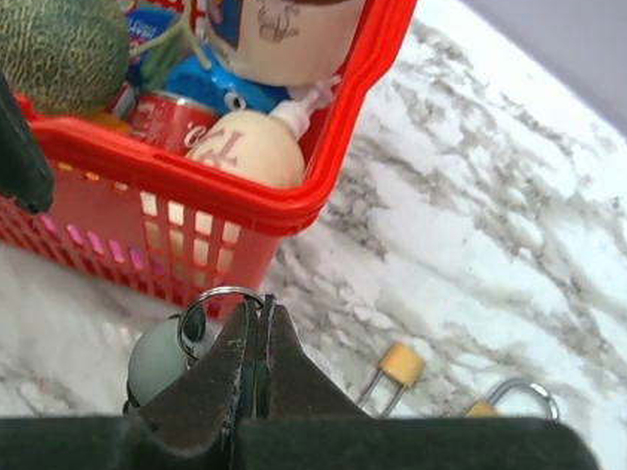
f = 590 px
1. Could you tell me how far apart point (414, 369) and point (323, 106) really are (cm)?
Around 22.3 cm
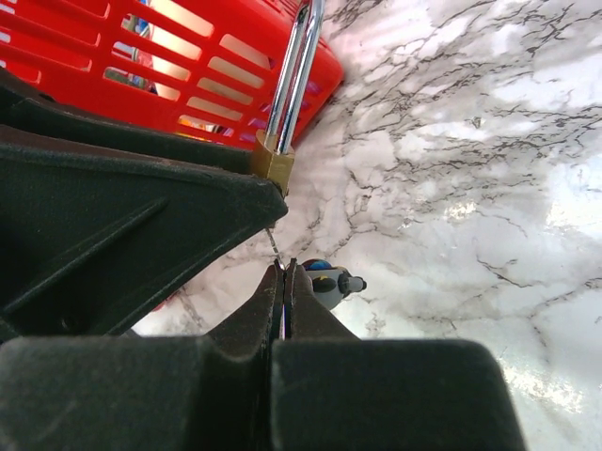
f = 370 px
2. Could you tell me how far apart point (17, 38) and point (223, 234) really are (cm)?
Around 15.6 cm
